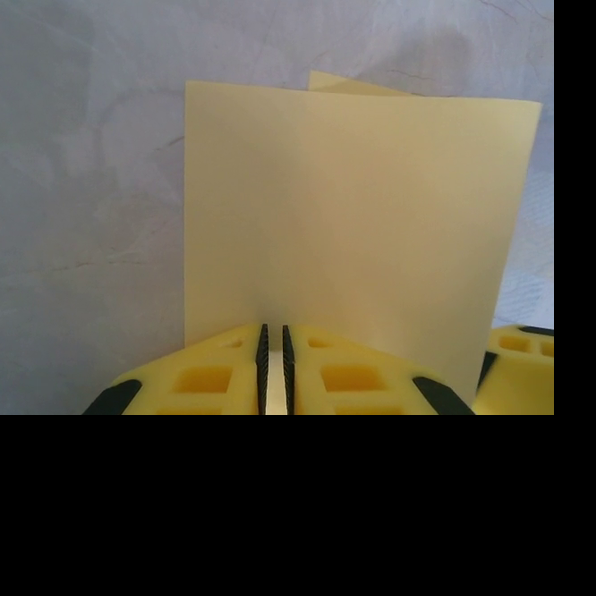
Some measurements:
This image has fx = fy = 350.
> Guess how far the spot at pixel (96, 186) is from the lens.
Around 0.060 metres
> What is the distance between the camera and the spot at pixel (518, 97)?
Around 0.152 metres
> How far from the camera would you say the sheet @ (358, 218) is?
Around 0.104 metres
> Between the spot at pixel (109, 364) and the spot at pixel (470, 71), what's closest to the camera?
The spot at pixel (109, 364)
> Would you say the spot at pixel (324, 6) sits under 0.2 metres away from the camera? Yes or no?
Yes
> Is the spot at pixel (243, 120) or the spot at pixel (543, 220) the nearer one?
The spot at pixel (243, 120)
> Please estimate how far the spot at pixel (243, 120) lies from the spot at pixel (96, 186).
Around 0.031 metres
